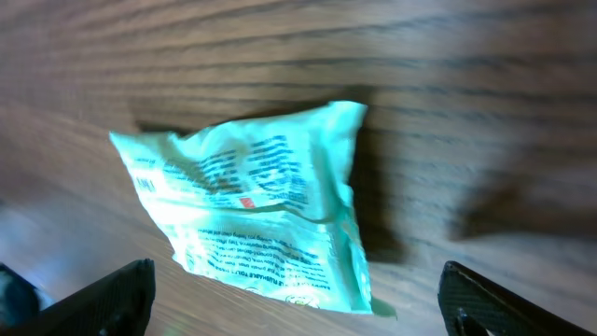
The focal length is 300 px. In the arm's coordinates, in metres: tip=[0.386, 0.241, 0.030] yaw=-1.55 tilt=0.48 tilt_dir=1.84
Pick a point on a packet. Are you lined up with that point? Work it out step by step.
Packet: pixel (245, 191)
Going straight down, the gripper lands at: (313, 248)
Error right in the image ≈ -0.029 m
Error up in the image ≈ 0.013 m
Image right, in the arm's axes = (cos(yaw), sin(yaw)) = (cos(-1.55), sin(-1.55)) = (0.021, -1.000)
Image up, in the arm's axes = (-sin(yaw), cos(yaw)) = (1.000, 0.021)
Move = error right × image right + error up × image up = -0.029 × (0.021, -1.000) + 0.013 × (1.000, 0.021) = (0.012, 0.029) m
Target = tip + move = (0.386, 0.241) + (0.012, 0.029) = (0.398, 0.270) m
Length of the move = √(0.012² + 0.029²) = 0.031 m
Lined up (within 0.02 m)? 0.031 ≥ 0.02, so no
